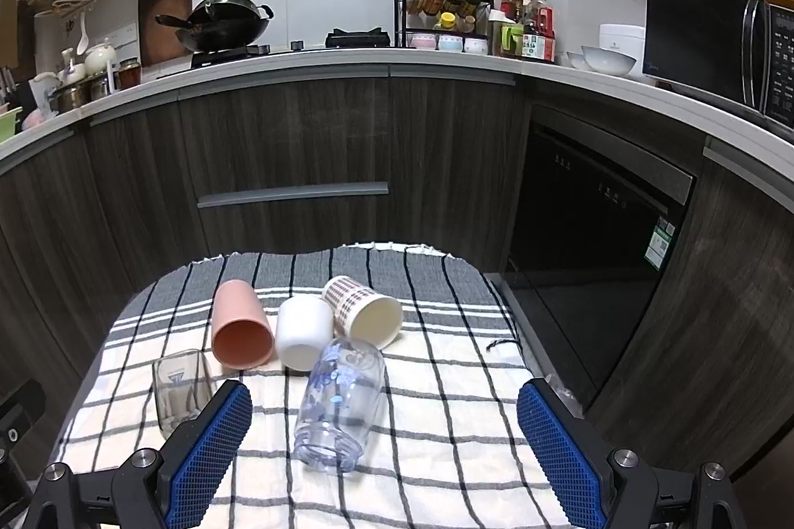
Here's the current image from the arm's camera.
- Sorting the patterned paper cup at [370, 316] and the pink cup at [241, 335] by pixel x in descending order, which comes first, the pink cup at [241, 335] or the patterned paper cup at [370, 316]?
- The patterned paper cup.
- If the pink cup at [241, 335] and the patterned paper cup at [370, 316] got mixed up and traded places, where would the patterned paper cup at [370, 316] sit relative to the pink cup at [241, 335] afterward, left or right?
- Left.
